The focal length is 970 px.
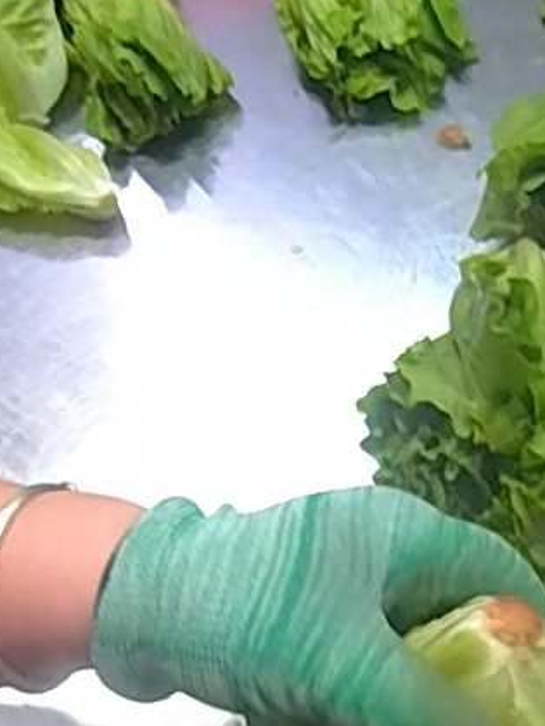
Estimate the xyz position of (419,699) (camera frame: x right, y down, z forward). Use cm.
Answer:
(3.4, 7.8, 22.0)

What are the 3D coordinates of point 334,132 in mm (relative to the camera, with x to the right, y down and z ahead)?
(43, -154, 654)

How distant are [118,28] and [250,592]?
18.69 inches

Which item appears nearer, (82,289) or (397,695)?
(397,695)

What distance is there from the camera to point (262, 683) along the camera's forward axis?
0.239m

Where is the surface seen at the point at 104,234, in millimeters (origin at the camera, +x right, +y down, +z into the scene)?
(-105, -81, 629)

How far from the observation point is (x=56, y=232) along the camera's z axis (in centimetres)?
63.0

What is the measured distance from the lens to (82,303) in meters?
0.598

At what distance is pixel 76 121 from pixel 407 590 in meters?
0.518

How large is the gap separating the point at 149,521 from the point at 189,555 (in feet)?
0.058

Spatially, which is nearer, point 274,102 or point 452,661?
point 452,661

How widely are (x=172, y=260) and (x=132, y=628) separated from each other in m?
0.389

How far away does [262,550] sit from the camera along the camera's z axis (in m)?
0.254

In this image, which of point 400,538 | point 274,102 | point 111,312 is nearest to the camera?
point 400,538

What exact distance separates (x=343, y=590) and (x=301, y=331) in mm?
346

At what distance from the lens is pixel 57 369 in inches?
22.53

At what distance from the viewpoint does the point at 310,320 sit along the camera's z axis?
23.00 inches

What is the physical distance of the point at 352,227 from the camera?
0.614 meters

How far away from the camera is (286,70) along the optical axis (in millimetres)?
691

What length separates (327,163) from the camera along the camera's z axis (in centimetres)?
64.2

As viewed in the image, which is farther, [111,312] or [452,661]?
[111,312]

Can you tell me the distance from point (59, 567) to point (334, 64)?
17.63 inches

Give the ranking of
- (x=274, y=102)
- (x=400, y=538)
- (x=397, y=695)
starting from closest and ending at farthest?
1. (x=397, y=695)
2. (x=400, y=538)
3. (x=274, y=102)
